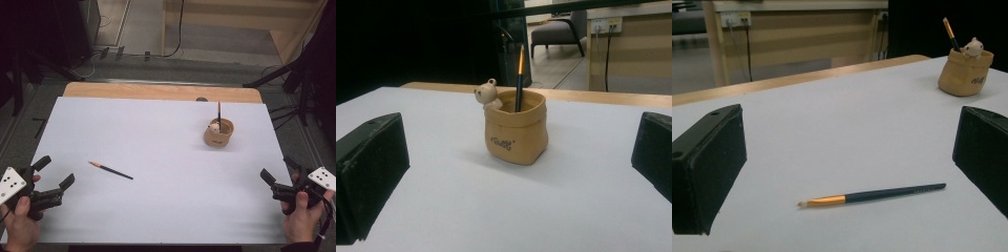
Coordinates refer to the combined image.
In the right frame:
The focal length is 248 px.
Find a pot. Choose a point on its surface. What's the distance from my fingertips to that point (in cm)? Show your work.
Where the fingertips would meet: pixel (846, 119), depth ≈ 11.2 cm
Pot: pixel (965, 70), depth ≈ 44.4 cm
Ahead = object depth - fingertip depth = 44.4 - 11.2 = 33.2 cm
Right of the fingertips ≈ 24.5 cm
Down from the fingertips ≈ -8.3 cm
Distance = √(ahead² + right² + down²) = √(33.2² + 24.5² + (-8.3)²) = 42.1 cm
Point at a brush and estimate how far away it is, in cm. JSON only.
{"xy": [871, 195], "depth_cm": 23.9}
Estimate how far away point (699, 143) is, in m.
0.072
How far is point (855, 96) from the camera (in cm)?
45.3
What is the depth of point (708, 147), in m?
0.074
